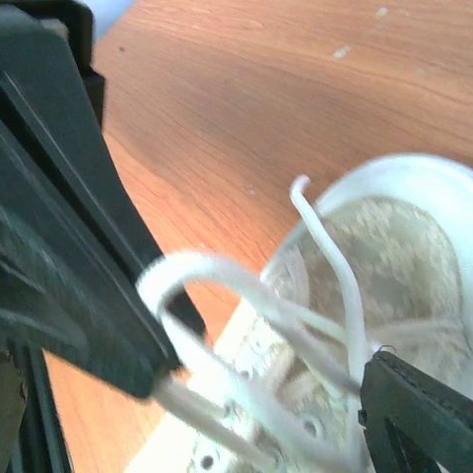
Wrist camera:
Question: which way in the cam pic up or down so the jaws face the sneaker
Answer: up

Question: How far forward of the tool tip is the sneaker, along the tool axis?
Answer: 60 millimetres

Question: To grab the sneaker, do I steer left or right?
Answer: right

